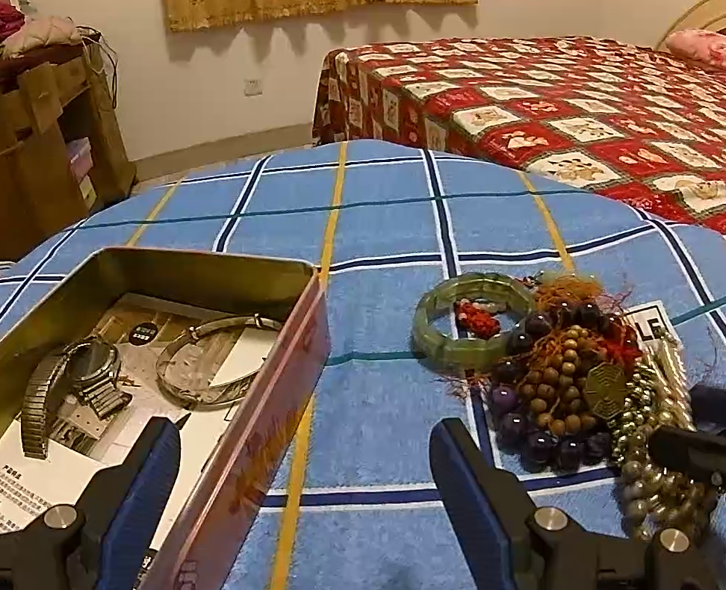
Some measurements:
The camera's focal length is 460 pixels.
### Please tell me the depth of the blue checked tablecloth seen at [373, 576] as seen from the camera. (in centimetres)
14.0 centimetres or so.

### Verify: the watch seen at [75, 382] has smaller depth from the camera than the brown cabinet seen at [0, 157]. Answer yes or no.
Yes.

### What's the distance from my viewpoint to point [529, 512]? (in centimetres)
Close to 7.9 centimetres.

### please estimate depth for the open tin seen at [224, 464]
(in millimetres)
Estimated at 136 millimetres.

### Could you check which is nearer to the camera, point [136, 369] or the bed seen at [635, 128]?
Point [136, 369], by the look of it.

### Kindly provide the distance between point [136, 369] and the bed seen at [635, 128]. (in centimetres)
About 62.9 centimetres apart.

